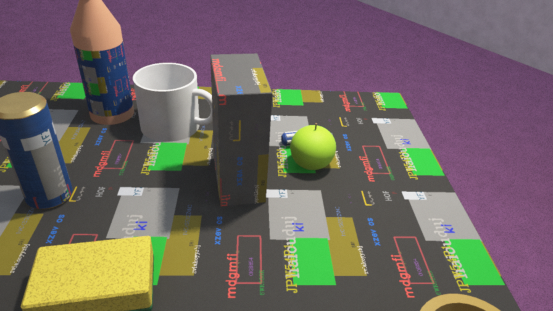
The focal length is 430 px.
Q1. For the spot at pixel (240, 71) and the sponge located at (92, 277), how much farther from the camera is the first, in m? Digits only.
A1. 0.084

Q2. For the mug located at (170, 105) and the can located at (34, 150), how much farther from the camera is the first, in m? Digits only.
A2. 0.142

Q3. For the spot at pixel (366, 231) and the spot at pixel (7, 137), how much farther from the camera is the first, in m? Digits only.
A3. 0.069

Q4. For the spot at pixel (202, 106) and the box located at (241, 128), how much farther from the camera is the first, in m? Digits only.
A4. 0.254

